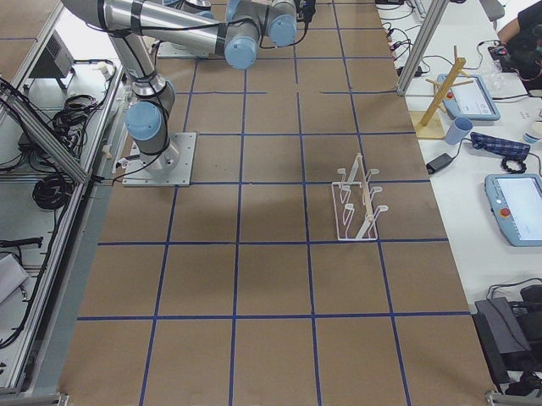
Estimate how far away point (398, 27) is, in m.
1.775
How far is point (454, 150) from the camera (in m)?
1.349
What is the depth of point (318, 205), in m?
1.133
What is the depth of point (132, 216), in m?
1.117
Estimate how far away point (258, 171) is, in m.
1.209
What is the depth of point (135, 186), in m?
1.176
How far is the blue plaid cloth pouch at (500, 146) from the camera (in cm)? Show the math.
True size ≈ 24.4 cm
Edges: (470, 138), (529, 153)
Size in pixels = √((529 - 470)² + (153 - 138)²) = 61 px
Focal length ≈ 310 px
Depth = focal length · true size / size in pixels = 310 · 24.4 / 61 = 124.0 cm
